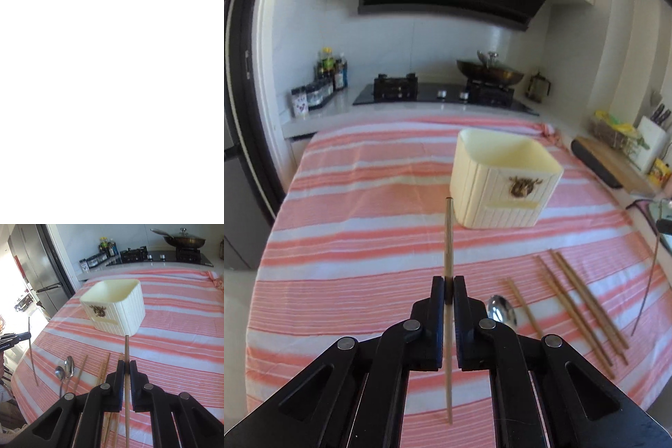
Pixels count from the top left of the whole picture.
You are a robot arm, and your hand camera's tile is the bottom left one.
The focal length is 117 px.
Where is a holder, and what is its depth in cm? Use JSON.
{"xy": [114, 307], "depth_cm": 25.8}
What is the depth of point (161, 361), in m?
0.26
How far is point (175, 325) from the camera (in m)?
0.32
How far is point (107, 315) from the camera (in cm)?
29.3
